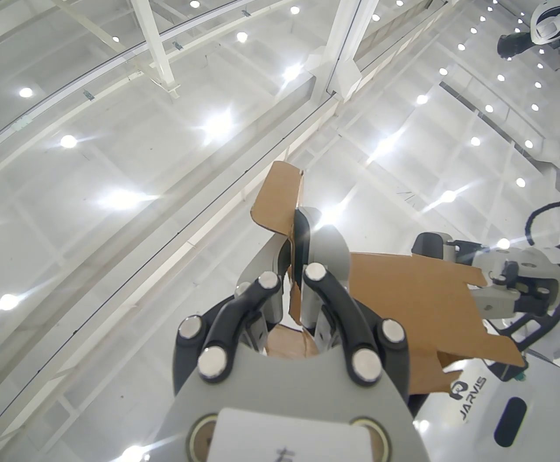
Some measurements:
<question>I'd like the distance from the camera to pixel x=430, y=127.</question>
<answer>roughly 4.22 meters</answer>
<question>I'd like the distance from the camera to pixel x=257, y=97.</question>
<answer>roughly 4.36 meters</answer>
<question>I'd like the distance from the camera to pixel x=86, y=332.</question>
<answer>roughly 3.01 meters</answer>
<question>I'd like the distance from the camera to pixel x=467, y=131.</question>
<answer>roughly 4.09 meters</answer>
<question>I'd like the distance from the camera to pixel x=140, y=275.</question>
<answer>roughly 3.38 meters</answer>
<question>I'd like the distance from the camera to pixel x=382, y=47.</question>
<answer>roughly 4.82 meters</answer>
